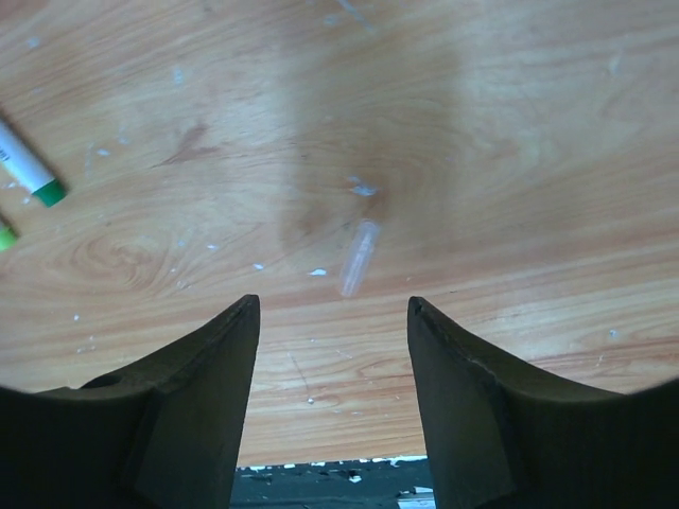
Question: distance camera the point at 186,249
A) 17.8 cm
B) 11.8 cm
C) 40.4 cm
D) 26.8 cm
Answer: A) 17.8 cm

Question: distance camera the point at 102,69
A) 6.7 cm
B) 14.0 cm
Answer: B) 14.0 cm

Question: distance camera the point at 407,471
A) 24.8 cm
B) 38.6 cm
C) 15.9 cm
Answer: A) 24.8 cm

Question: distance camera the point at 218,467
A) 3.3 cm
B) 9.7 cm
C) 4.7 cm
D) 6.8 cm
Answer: B) 9.7 cm

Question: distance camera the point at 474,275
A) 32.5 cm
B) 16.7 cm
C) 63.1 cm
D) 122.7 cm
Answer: B) 16.7 cm

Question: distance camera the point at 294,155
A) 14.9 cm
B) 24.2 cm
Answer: A) 14.9 cm

